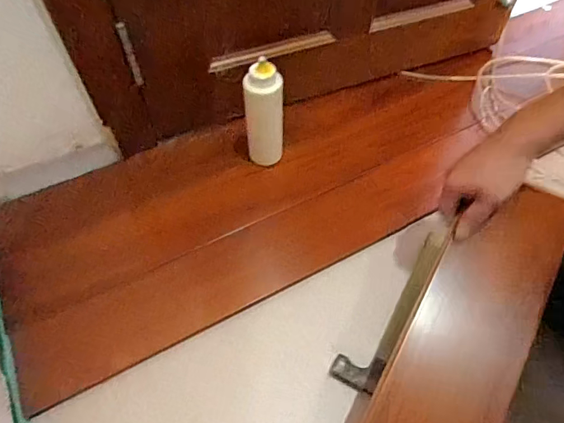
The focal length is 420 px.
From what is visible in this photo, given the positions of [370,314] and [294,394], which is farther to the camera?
[370,314]

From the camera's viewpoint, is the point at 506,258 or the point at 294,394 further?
the point at 294,394

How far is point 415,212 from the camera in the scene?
744 mm

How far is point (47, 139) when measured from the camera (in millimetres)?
733

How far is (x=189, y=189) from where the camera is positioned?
0.765 metres

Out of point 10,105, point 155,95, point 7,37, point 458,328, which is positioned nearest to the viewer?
point 458,328

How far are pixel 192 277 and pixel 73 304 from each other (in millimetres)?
183

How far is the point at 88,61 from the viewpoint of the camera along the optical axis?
0.663 m

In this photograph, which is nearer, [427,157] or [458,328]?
[458,328]

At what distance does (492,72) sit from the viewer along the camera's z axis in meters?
0.954

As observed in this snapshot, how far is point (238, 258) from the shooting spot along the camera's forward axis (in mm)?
702

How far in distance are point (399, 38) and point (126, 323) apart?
2.539ft

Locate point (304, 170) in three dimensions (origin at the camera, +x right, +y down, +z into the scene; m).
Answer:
(0.042, -0.077, 0.782)

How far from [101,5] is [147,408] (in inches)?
22.86

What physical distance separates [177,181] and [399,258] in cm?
41.4

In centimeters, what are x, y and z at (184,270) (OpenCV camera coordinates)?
(-15.6, 9.5, 68.2)

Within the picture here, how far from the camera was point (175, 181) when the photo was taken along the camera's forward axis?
0.769 m

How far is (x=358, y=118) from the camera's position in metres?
0.868

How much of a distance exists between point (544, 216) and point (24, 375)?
72.9cm

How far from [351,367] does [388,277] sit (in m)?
0.171

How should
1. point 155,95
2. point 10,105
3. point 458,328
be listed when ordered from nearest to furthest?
point 458,328 → point 10,105 → point 155,95

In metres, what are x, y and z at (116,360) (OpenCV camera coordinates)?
(-0.238, 0.215, 0.615)

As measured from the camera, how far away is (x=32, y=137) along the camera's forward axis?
720 mm
